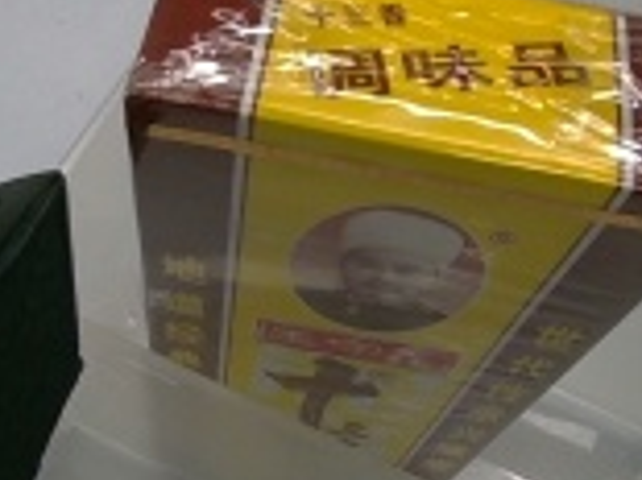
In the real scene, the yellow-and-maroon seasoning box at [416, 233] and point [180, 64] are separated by 1.3 in, point to point.
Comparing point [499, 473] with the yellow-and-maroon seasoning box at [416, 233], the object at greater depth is point [499, 473].
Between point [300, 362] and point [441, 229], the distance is 1.7 in.
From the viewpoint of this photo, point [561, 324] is 4.7 in away.
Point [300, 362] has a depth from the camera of 5.5 in.
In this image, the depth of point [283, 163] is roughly 3.9 in.
